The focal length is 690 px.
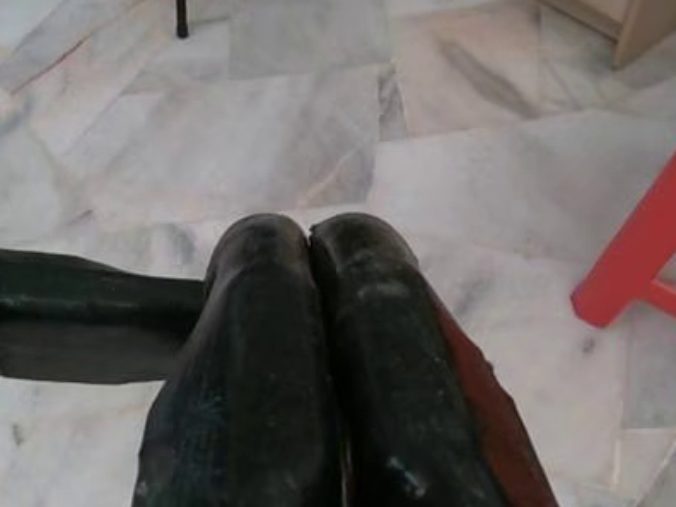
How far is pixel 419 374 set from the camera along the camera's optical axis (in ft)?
0.21

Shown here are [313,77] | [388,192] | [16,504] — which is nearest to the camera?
[16,504]

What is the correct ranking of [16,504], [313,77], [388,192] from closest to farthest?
[16,504]
[388,192]
[313,77]

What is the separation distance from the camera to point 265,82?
132.0cm

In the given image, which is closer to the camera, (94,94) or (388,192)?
(388,192)

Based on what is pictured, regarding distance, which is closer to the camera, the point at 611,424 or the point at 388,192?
the point at 611,424

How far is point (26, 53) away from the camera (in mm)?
1441

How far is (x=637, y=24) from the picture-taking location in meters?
1.20

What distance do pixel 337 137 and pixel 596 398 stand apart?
597mm

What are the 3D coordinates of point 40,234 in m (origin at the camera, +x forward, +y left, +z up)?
(1.160, 0.520, 0.033)

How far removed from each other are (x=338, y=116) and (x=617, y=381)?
25.02 inches

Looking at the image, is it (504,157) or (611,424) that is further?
(504,157)

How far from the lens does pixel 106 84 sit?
136.3cm

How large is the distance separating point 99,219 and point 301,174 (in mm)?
359

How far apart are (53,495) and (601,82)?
3.674 ft

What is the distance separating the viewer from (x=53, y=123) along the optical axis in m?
1.31

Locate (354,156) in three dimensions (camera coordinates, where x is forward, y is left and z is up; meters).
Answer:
(1.201, -0.026, 0.170)

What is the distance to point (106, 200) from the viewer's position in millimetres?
1192

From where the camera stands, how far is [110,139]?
127.4 cm

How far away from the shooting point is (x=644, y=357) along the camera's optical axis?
38.28 inches

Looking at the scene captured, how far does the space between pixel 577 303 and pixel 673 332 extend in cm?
12.8

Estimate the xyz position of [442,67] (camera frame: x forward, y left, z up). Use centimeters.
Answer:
(130.6, -19.6, 35.2)

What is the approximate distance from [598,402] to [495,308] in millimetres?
182
